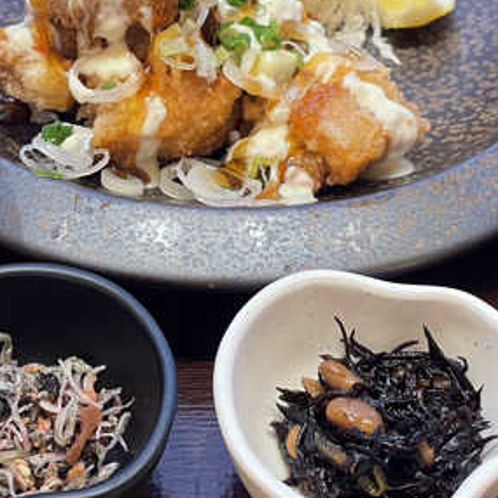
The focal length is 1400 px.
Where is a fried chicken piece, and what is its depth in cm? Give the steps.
Position in the image: (102, 6)
Edges: (27, 7), (175, 4)
Apparent span = sqrt((175 - 27)^2 + (7 - 4)^2) = 148 px
True span ≈ 5.2 cm
Distance from the camera = focal length * true span / apparent span = 1400 * 5.2 / 148 = 49.2 cm
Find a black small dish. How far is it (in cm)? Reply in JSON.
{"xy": [35, 338], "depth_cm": 41.2}
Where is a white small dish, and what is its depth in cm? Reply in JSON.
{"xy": [380, 324], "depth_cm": 41.0}
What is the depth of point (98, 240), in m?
0.427
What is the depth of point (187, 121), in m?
0.490
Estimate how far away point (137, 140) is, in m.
0.486
